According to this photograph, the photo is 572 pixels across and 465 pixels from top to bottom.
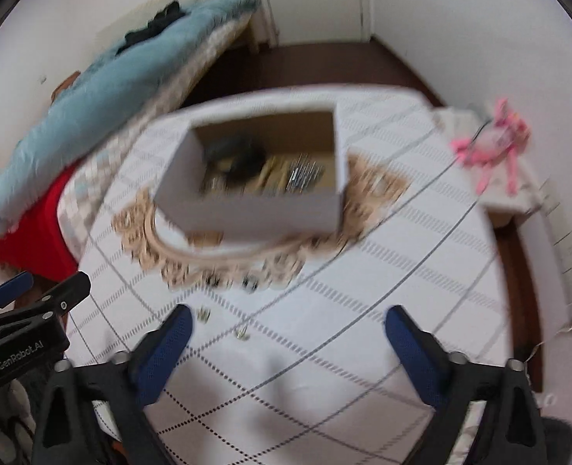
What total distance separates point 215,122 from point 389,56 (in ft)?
6.186

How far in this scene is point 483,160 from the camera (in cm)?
53.3

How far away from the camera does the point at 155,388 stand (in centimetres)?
6.6

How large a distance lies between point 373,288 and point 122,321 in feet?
0.901

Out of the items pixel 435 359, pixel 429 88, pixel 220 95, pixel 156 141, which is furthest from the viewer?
pixel 220 95

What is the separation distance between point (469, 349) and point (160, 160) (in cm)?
47.7

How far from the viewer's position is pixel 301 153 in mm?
284

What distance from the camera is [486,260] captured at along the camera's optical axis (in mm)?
184

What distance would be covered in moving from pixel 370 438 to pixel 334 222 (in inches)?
7.65

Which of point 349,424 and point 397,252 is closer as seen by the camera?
point 349,424

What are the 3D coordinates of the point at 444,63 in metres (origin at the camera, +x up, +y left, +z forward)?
(0.815, -0.749, 0.736)

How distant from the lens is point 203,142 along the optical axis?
0.899 ft

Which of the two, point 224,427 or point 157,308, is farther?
point 157,308

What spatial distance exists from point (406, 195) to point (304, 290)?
15.2cm

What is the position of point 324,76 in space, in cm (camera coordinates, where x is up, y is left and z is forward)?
(96.8, -23.3, 124.0)

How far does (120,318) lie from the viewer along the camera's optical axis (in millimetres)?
219

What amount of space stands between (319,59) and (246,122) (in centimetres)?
163.2

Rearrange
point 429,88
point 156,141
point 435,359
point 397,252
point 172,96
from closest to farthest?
point 435,359
point 397,252
point 156,141
point 172,96
point 429,88

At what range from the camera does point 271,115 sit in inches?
9.47

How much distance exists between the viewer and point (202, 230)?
0.242 meters

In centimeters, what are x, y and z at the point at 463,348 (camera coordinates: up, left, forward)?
(-10.3, -16.0, 15.2)

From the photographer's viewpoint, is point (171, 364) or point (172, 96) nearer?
point (171, 364)

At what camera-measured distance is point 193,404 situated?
16.7 centimetres
